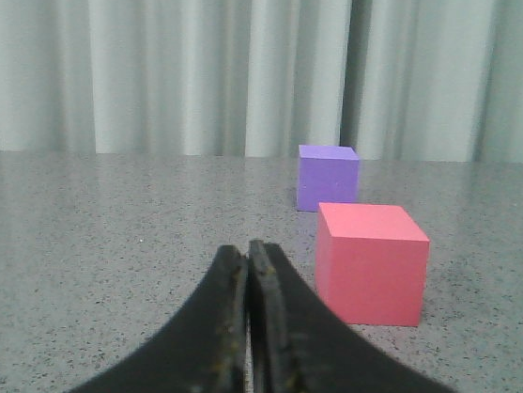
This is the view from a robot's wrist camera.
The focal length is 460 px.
1. In a nearest-first ordering of the red block seen at (372, 247) and the purple cube seen at (328, 167) by distance from the camera, would placing the purple cube seen at (328, 167) first be correct or wrong?
wrong
2. If the purple cube seen at (328, 167) and the red block seen at (372, 247) were lined up directly in front of the lens without changing how far each is from it, which would be at least partly hidden, the purple cube seen at (328, 167) or the red block seen at (372, 247)?
the purple cube
